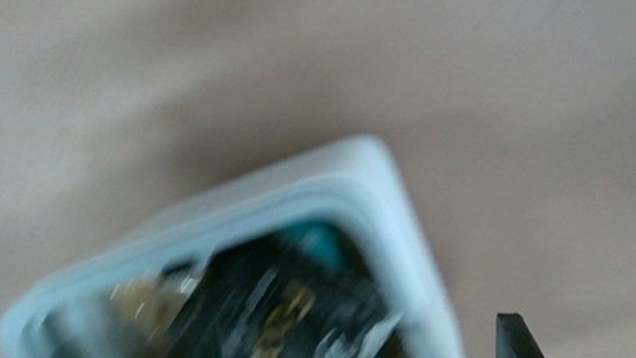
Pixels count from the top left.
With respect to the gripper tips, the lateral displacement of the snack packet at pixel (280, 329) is 3 centimeters to the left.
